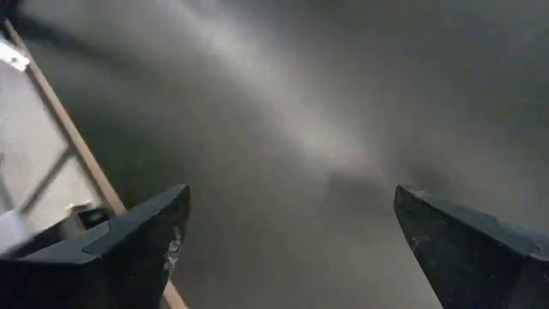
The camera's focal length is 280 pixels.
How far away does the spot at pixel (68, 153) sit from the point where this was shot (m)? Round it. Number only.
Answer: 0.40
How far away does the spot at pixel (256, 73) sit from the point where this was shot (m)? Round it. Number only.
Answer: 0.28
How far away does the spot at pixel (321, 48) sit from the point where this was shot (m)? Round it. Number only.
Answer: 0.26
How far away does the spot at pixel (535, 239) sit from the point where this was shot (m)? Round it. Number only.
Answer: 0.07
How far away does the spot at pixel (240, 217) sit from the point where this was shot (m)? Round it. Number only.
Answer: 0.28
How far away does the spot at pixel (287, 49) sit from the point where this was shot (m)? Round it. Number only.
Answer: 0.27
